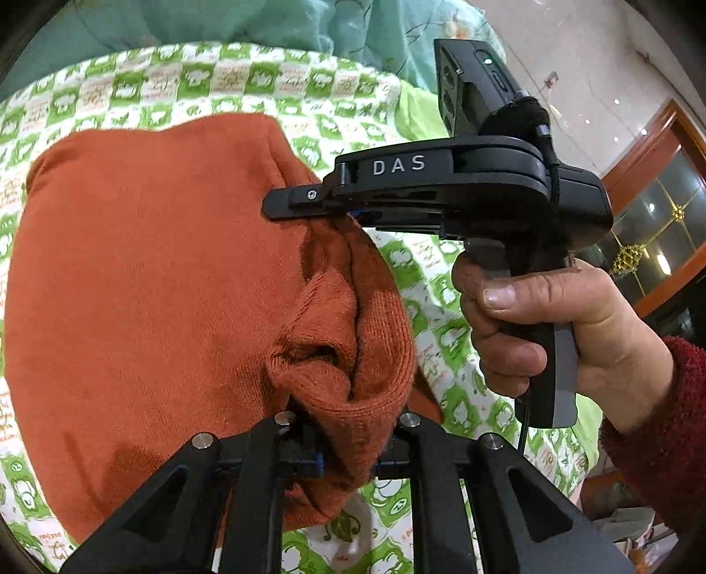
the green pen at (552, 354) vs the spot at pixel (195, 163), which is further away There isn't a green pen in this view.
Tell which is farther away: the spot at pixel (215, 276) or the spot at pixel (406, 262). It's the spot at pixel (406, 262).
